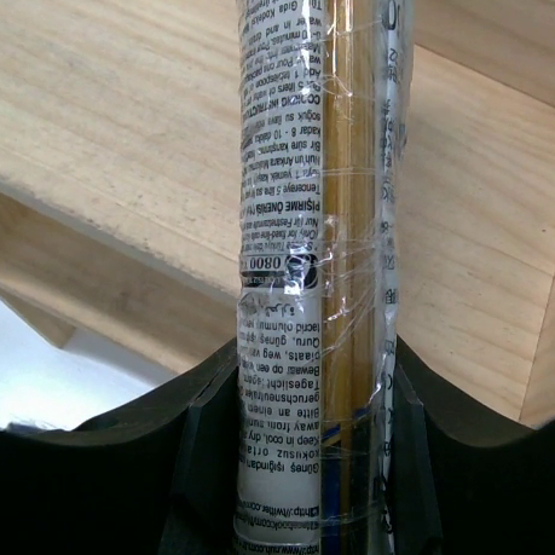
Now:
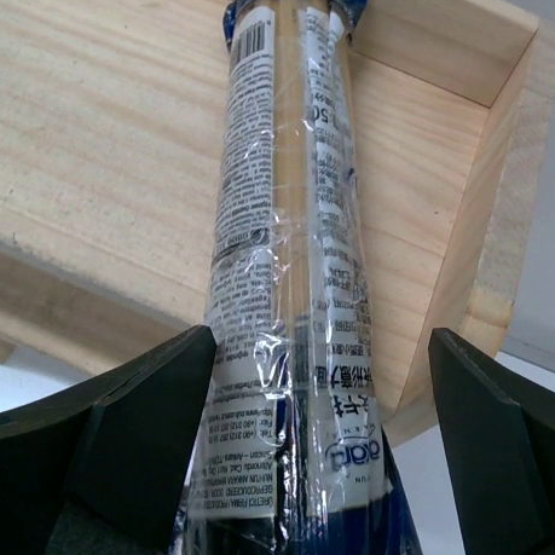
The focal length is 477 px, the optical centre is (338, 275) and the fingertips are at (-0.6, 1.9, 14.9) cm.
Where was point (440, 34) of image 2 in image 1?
[549, 48]
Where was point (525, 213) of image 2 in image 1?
out of view
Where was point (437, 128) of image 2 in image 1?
[540, 143]
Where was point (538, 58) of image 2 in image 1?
out of view
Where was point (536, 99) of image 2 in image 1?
out of view
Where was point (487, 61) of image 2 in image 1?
out of view
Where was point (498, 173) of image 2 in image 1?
out of view
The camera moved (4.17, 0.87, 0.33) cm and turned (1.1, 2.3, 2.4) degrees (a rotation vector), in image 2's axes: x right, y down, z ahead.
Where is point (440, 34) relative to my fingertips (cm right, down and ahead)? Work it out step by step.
In image 1: (549, 48)
Lens distortion: small
Without the rotation = (549, 48) rotated by (-1.1, -2.3, -2.4) degrees = (516, 55)
Parallax in x = 516 − 440 = 76 px
Pixels from centre = 516 − 338 = 178 px
Depth = (focal length × move right − pixels from centre × move ahead) ÷ parallax = (477 × 4.17 − 178 × 0.33) ÷ 76 = (1989.09 − 58.74) ÷ 76 = 1930.35 ÷ 76 = 25.4 cm
Right of the camera ≈ 5.5 cm
Down from the camera ≈ -13.0 cm
From the fingertips = (right, down, depth) − fingertips = (5.5, -13.0, 25.4) − (-0.6, 1.9, 14.9) = (6.1, -14.9, 10.5) cm
Is that point where the fingertips would close? no
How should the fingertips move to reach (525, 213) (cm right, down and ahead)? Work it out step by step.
In image 1: out of view, so can't triangulate
Depth ≈ 16.9 cm
Right of the camera = (x − centre x) × depth ÷ focal length = (525 − 338) × 16.9 ÷ 477 = 6.6 cm
Down from the camera = (y − centre y) × depth ÷ focal length = (213 − 275) × 16.9 ÷ 477 = -2.2 cm
From the fingertips = (right, down, depth) − fingertips = (6.6, -2.2, 16.9) − (-0.6, 1.9, 14.9) = (7.2, -4.1, 2.0) cm
Is that point where the fingertips would close? no
